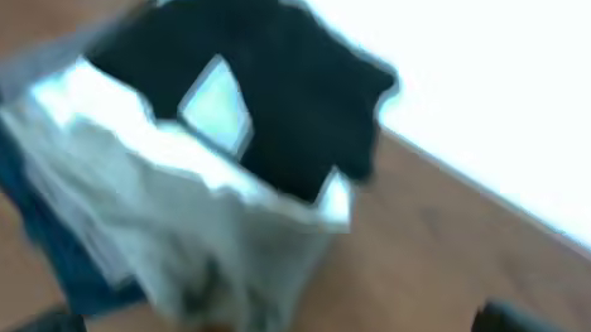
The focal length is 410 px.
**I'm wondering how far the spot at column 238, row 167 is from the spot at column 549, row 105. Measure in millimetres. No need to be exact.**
~355 mm.

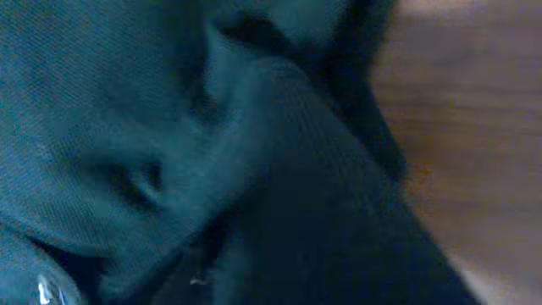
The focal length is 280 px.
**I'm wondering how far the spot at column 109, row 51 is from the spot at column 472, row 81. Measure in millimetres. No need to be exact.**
~126 mm.

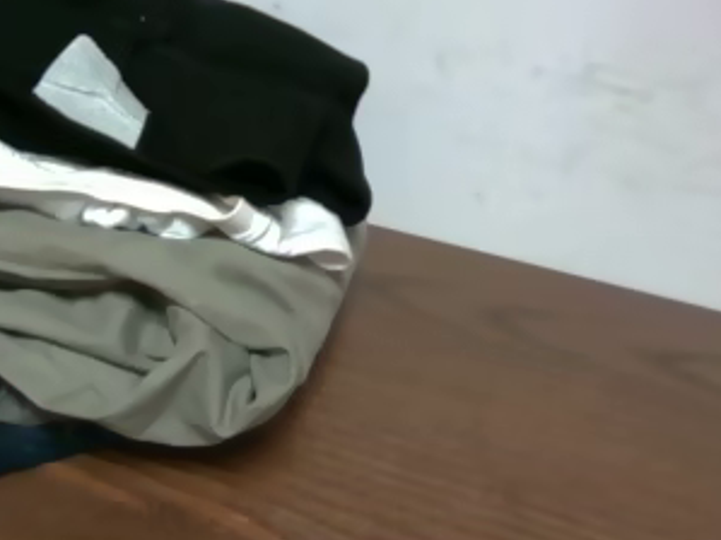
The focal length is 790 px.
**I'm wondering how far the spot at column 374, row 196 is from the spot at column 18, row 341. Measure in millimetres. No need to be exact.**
~364 mm.

